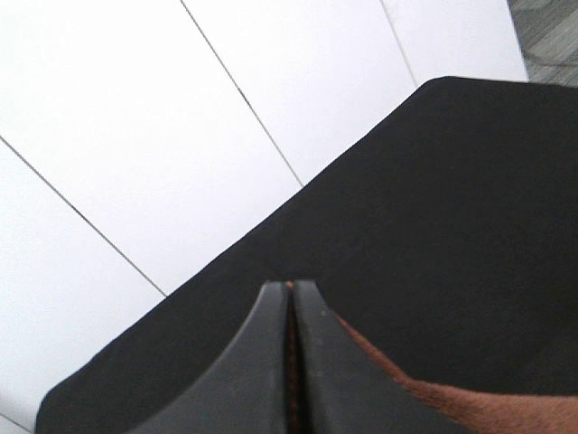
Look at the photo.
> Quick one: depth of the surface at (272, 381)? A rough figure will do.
Approximately 3 in.
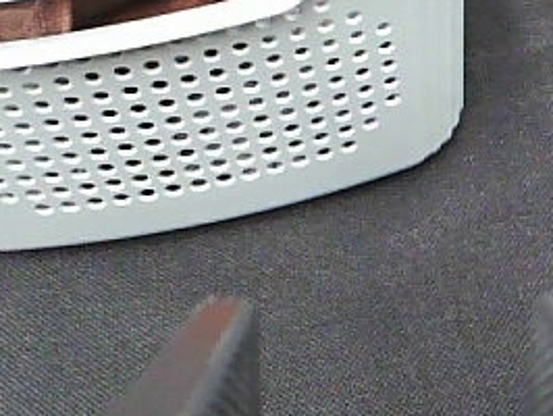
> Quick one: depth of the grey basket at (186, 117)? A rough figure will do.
Approximately 15 in.
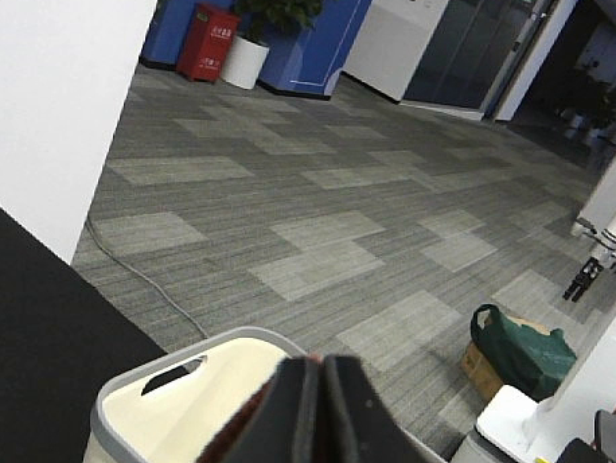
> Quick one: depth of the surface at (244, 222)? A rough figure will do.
Approximately 126 in.
